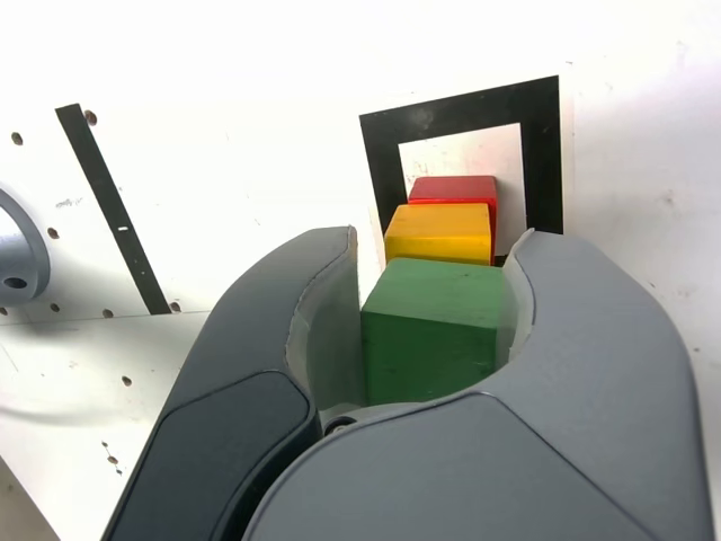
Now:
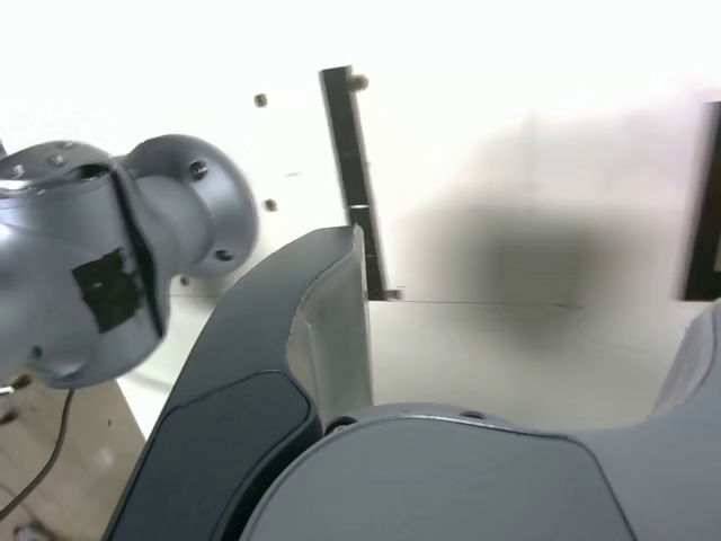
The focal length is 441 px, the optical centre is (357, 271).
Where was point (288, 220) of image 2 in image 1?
[74, 245]
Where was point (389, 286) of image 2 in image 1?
[167, 300]
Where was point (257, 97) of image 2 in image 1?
[14, 135]
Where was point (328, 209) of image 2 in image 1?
[100, 232]
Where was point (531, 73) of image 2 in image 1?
[216, 99]
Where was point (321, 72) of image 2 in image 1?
[57, 110]
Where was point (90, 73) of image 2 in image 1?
out of view
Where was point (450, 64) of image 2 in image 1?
[153, 96]
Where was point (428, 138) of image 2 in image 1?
[157, 162]
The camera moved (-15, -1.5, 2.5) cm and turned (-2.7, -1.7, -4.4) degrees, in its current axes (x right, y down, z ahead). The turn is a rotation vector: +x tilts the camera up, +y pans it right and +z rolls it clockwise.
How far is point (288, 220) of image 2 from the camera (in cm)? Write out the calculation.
Match in image 1: (74, 245)
Lens distortion: small
With the camera's turn undone = (74, 245) rotated by (2.7, 1.7, 4.4) degrees = (94, 204)
Disparity in x = 94 - 288 = -194 px
Pixels from centre = 94 - 357 = -263 px
Depth = (focal length * move right - pixels from centre * move ahead) / disparity = (441 * (-15) - (-263) * 2.5) / (-194) = (-6615 - (-657.5)) / (-194) = -5957.5 / (-194) = 30.7 cm
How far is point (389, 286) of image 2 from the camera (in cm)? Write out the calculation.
Match in image 1: (167, 300)
Lens distortion: small
With the camera's turn undone = (167, 300) rotated by (2.7, 1.7, 4.4) degrees = (182, 265)
Disparity in x = 182 - 389 = -207 px
Pixels from centre = 182 - 357 = -175 px
Depth = (focal length * move right - pixels from centre * move ahead) / disparity = (441 * (-15) - (-175) * 2.5) / (-207) = (-6615 - (-437.5)) / (-207) = -6177.5 / (-207) = 29.8 cm
